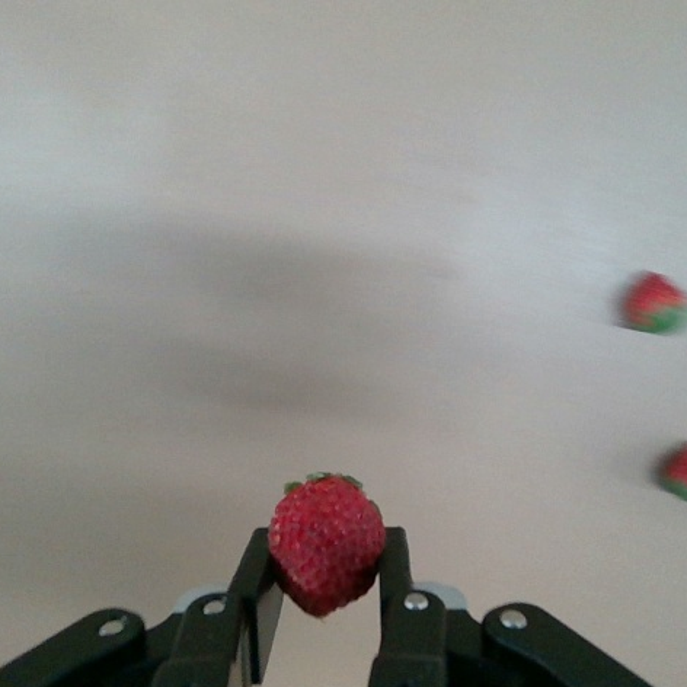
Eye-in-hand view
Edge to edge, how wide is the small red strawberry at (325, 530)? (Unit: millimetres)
Somewhere near 29 millimetres.
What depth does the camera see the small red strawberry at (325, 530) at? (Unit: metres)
Roughly 0.139 metres from the viewpoint.
